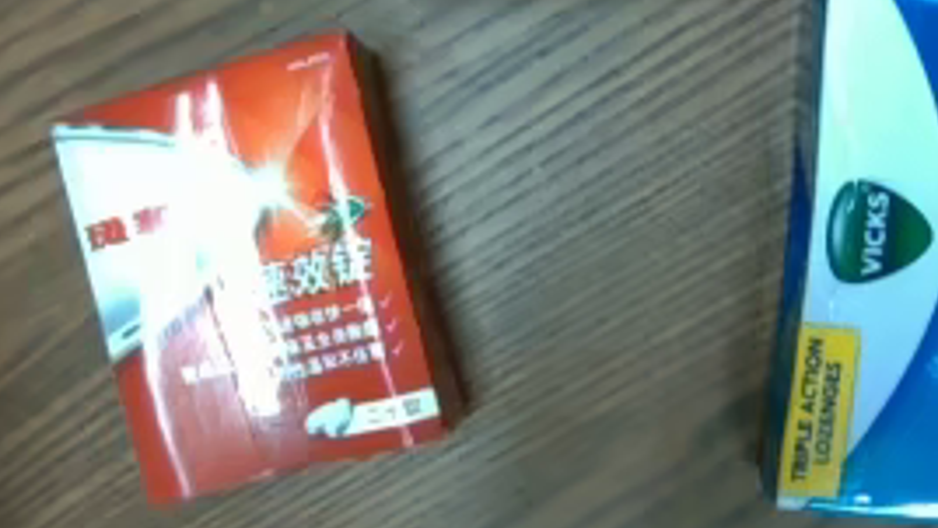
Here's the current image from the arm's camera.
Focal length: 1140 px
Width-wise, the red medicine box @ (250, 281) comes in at 6.7 cm.
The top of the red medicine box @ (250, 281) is 3.3 cm above the table.
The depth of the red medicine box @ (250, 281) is 23.8 cm.
